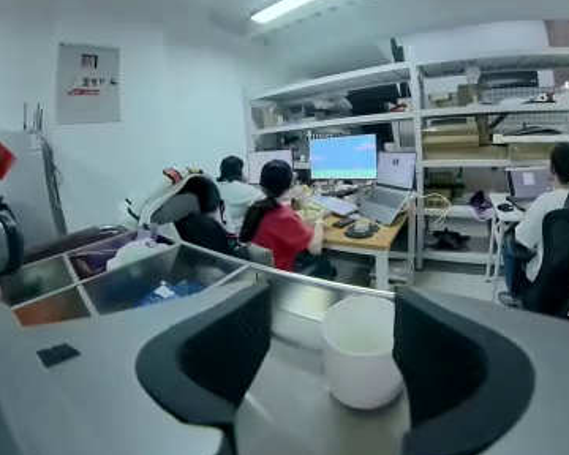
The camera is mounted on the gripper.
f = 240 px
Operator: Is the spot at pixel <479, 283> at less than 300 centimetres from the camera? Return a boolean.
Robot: true
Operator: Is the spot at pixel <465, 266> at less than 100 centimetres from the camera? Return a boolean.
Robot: false
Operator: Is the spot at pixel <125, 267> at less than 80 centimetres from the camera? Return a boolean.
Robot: true
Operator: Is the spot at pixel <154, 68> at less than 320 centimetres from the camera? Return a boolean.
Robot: true
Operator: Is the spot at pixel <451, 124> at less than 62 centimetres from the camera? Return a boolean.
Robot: false
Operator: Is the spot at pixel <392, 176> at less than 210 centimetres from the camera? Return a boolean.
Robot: true
